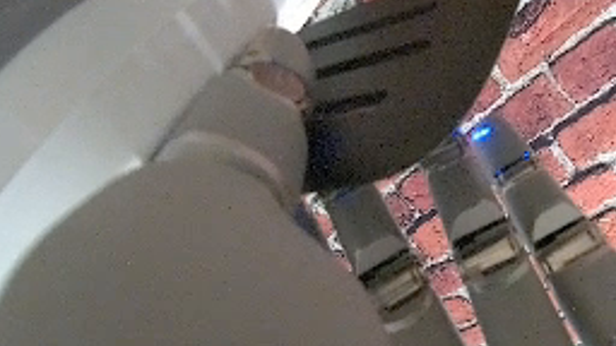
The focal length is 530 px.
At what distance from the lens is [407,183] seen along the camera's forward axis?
2.642ft

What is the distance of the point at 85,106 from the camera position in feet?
0.55

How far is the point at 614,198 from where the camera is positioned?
2.124 feet

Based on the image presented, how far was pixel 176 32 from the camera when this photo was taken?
0.18 metres

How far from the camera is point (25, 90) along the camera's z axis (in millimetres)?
171

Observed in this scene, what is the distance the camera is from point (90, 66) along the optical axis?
0.17 metres

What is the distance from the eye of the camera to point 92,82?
169 millimetres

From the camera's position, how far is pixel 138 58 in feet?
0.57

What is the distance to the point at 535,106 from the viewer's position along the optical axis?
633 mm
